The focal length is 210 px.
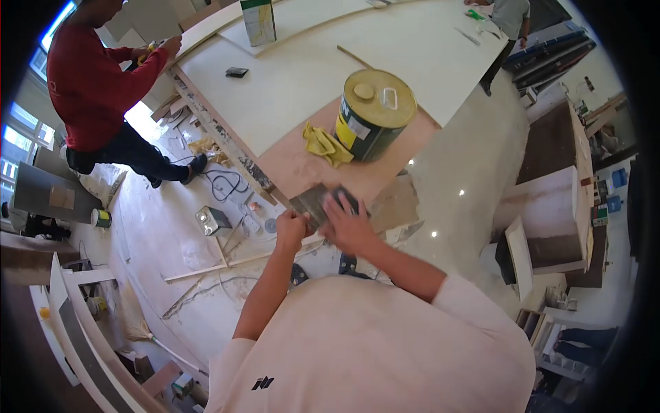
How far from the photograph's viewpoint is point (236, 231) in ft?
4.29

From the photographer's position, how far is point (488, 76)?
65.80 inches

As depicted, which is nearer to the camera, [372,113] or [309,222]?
[372,113]

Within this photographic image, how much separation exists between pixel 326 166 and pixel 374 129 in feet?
0.63

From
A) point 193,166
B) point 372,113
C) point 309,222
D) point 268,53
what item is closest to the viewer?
point 372,113

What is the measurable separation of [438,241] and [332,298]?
1.47 metres

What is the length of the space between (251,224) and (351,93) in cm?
111.6

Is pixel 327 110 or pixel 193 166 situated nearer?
pixel 327 110

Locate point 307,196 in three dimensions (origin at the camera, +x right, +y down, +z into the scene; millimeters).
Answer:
(-40, -31, 553)

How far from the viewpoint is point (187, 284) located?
124.2cm

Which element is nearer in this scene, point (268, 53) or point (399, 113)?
point (399, 113)

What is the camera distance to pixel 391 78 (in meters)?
0.40

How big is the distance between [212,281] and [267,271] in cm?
113.5

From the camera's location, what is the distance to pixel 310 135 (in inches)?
21.95

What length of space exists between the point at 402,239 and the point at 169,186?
1768 mm

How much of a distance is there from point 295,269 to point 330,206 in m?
0.86

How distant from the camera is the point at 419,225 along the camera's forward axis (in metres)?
1.37

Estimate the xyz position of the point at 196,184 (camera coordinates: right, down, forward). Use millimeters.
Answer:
(-906, -171, 1332)

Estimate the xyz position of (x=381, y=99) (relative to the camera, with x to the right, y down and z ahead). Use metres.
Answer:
(0.125, -0.230, 0.394)

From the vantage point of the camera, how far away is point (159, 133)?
4.511 feet

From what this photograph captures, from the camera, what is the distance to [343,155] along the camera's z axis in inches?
21.71

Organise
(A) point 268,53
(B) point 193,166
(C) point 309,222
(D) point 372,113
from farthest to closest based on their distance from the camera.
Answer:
1. (B) point 193,166
2. (A) point 268,53
3. (C) point 309,222
4. (D) point 372,113

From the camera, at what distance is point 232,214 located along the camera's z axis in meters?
1.30
